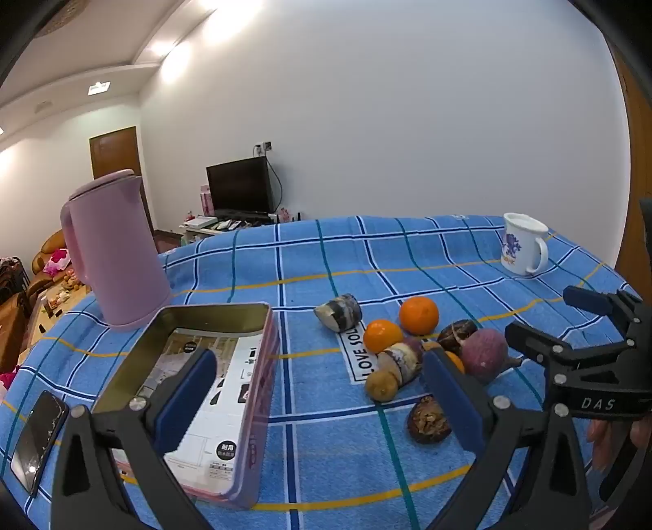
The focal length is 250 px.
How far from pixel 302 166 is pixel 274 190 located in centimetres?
34.1

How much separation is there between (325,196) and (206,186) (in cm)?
134.2

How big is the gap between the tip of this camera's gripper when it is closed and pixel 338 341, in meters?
0.147

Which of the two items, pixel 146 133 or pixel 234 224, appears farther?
pixel 146 133

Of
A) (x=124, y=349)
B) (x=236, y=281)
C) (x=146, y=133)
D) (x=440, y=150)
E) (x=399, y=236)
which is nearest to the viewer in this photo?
(x=124, y=349)

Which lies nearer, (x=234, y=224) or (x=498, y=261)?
(x=498, y=261)

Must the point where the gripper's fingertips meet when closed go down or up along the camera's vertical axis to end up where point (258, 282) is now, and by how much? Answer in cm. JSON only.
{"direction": "up", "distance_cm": 2.9}

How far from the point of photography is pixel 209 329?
0.941ft

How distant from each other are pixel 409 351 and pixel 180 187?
328.1cm

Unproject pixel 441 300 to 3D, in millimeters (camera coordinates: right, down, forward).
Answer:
(167, 29, 311)

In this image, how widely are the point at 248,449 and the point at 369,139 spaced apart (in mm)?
1539

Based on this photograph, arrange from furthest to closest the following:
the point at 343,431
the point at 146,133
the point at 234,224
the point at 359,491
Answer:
the point at 146,133, the point at 234,224, the point at 343,431, the point at 359,491

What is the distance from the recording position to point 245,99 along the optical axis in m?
1.597

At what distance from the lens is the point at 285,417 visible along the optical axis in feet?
0.619

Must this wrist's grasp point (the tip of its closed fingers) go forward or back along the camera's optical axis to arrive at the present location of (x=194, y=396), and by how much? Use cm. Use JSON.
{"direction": "back", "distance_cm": 4.9}

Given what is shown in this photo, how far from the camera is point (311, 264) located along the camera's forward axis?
410 mm

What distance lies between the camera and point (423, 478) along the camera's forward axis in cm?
12.5

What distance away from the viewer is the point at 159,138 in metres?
2.539

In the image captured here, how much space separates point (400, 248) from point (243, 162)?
5.614 feet

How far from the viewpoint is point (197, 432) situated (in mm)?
169

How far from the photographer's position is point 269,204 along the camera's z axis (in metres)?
1.779

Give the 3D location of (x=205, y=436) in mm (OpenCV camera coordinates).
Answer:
(-98, 134, 166)

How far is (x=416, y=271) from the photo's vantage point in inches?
15.46

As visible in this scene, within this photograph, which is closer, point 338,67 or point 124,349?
point 124,349

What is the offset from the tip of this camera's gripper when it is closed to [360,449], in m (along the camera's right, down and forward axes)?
(0.031, 0.095, 0.025)

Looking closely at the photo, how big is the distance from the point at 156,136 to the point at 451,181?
3692 mm

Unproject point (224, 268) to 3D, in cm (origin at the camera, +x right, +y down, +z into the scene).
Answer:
(-16.4, -1.9, 40.9)
